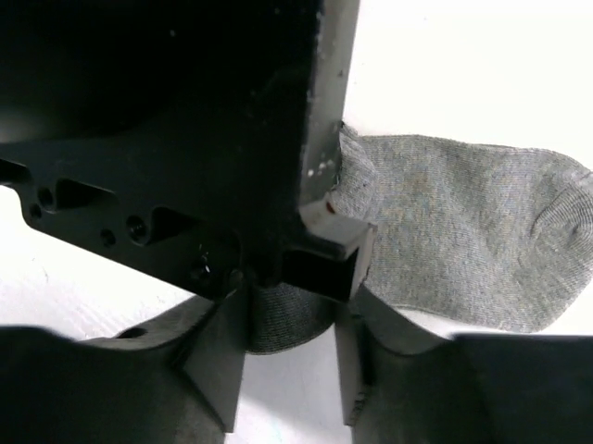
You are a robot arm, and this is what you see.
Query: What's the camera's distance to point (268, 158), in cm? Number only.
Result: 6.9
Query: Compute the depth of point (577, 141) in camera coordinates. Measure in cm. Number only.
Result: 16.8
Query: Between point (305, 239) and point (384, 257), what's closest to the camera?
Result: point (305, 239)
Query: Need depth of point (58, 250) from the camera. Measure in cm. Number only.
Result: 15.0
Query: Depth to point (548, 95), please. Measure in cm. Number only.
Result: 16.6
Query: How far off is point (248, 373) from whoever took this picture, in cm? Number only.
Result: 15.9
